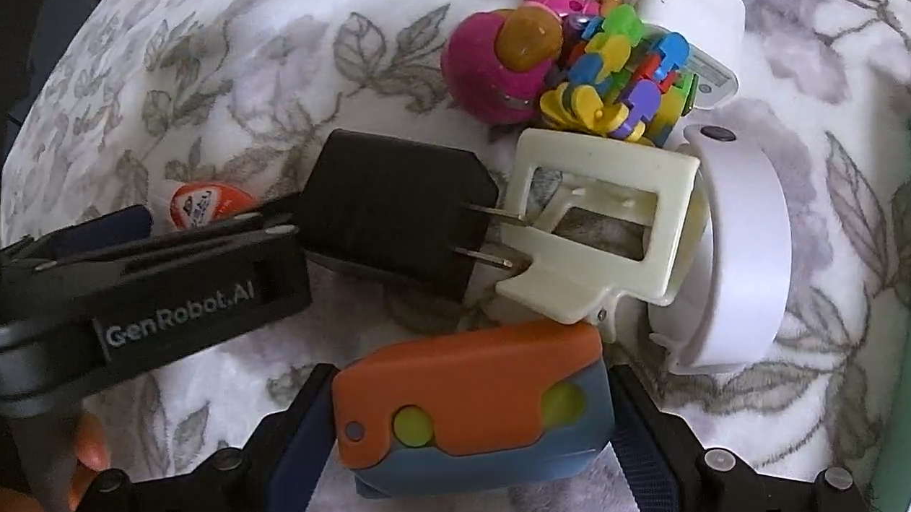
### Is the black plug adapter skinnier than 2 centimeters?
no

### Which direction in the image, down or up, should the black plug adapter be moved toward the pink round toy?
up

